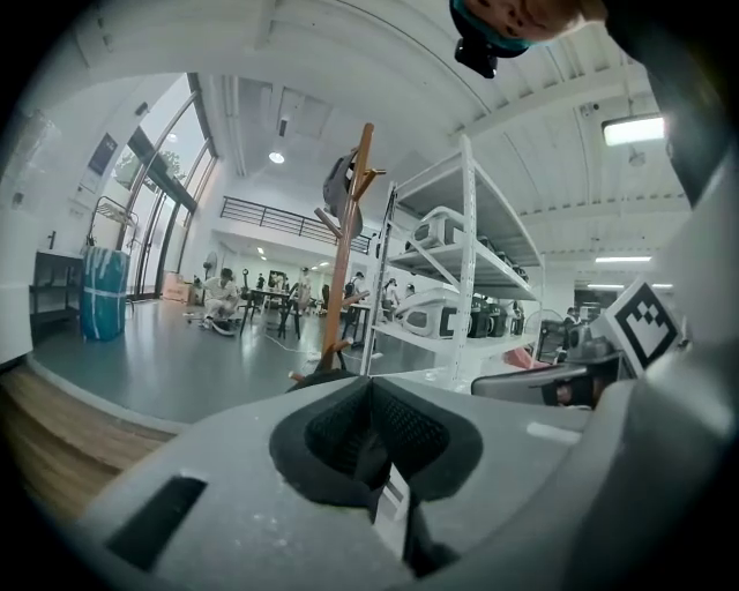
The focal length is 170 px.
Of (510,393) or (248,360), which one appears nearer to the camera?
(510,393)

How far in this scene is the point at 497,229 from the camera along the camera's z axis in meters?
1.149

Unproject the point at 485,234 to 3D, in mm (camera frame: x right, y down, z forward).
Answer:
(1005, -490, 1305)

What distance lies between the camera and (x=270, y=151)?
161.53 inches

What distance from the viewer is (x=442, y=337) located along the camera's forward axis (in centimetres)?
78.2

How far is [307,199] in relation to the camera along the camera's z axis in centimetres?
587.0

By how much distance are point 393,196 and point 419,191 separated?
21.6cm

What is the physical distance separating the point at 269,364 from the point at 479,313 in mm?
2016

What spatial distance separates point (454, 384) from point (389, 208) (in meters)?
1.069

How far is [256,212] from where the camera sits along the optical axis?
199.44 inches

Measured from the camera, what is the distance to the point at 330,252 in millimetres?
6343

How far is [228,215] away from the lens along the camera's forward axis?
461.0 cm

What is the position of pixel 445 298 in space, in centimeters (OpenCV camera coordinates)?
(35.9, 3.3, 78.4)

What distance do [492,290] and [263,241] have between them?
20.467 feet

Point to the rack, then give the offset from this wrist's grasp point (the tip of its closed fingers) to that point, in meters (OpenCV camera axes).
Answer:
(341,254), offset (-0.077, -0.145, 0.311)

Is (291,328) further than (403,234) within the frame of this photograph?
Yes

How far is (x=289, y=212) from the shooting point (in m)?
5.561

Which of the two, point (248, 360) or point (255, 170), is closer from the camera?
point (248, 360)
